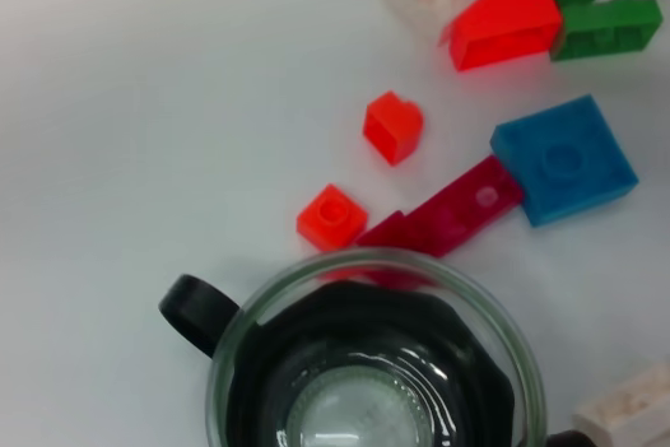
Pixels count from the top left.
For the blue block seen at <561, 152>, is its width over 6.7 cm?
no
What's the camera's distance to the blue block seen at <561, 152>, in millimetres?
232
